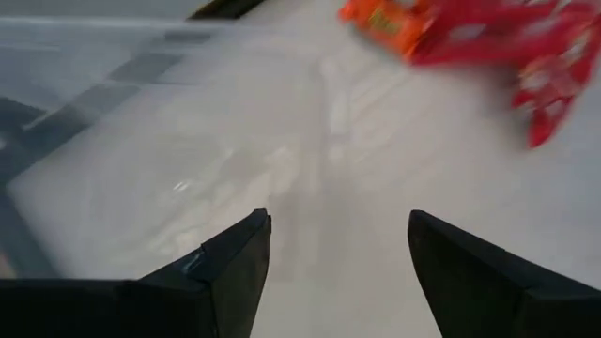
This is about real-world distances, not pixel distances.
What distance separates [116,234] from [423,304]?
29.6 cm

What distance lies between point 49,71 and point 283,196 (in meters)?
0.264

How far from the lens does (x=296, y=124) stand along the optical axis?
28.9cm

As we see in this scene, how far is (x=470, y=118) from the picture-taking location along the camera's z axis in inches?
11.20

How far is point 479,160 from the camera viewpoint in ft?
0.928

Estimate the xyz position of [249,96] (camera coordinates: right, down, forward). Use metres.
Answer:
(-0.052, -0.072, 0.291)

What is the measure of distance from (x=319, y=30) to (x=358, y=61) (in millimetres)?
48

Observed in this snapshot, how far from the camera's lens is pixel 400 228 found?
0.926ft

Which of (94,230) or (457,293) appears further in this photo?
(94,230)

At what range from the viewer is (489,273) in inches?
2.48

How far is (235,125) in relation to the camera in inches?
11.43

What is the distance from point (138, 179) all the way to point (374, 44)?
0.261m

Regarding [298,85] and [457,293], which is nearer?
[457,293]

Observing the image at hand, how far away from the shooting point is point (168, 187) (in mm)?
290

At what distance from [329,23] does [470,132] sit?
16.9 cm

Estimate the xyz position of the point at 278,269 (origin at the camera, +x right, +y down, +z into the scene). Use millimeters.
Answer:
(-23, 92, 284)

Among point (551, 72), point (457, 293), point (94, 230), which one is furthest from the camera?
point (94, 230)

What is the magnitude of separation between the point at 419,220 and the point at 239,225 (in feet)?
0.184

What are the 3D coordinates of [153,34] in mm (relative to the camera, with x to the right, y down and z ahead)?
(-147, -135, 296)

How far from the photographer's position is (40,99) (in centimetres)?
29.7

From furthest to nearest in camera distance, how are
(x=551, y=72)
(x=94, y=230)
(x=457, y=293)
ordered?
(x=94, y=230), (x=551, y=72), (x=457, y=293)

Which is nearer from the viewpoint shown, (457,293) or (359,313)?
(457,293)

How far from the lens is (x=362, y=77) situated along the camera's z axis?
0.289 meters
